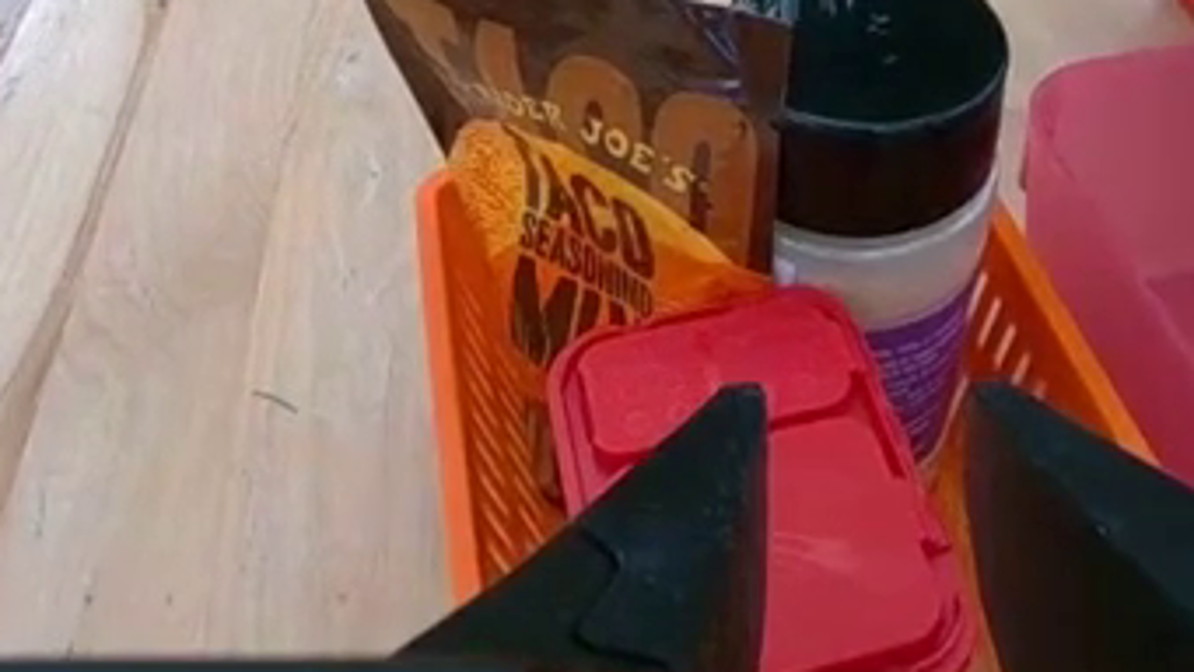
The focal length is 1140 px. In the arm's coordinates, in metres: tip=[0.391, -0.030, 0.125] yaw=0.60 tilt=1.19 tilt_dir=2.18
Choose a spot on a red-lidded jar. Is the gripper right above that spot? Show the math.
Red-lidded jar: at (838, 526)
Where the gripper would land: (849, 638)
Error right in the image ≈ -0.001 m
Error up in the image ≈ 0.015 m
Image right, in the arm's axes = (cos(yaw), sin(yaw)) = (cos(0.60), sin(0.60)) = (0.825, 0.565)
Image up, in the arm's axes = (-sin(yaw), cos(yaw)) = (-0.565, 0.825)
Move = error right × image right + error up × image up = -0.001 × (0.825, 0.565) + 0.015 × (-0.565, 0.825) = (-0.009, 0.012) m
Goal = tip + move = (0.391, -0.030) + (-0.009, 0.012) = (0.382, -0.018) m
Distance to move = √((-0.009)² + 0.012²) = 0.015 m
Lined up (within 0.02 m)? 0.015 < 0.02, so yes
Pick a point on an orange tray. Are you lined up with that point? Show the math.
Orange tray: at (460, 386)
Where the gripper would land: (849, 638)
Error right in the image ≈ -0.064 m
Error up in the image ≈ 0.059 m
Image right, in the arm's axes = (cos(yaw), sin(yaw)) = (cos(0.60), sin(0.60)) = (0.825, 0.565)
Image up, in the arm's axes = (-sin(yaw), cos(yaw)) = (-0.565, 0.825)
Move = error right × image right + error up × image up = -0.064 × (0.825, 0.565) + 0.059 × (-0.565, 0.825) = (-0.086, 0.013) m
Goal = tip + move = (0.391, -0.030) + (-0.086, 0.013) = (0.305, -0.017) m
Distance to move = √((-0.086)² + 0.013²) = 0.087 m
Lined up (within 0.02 m)? 0.087 ≥ 0.02, so no
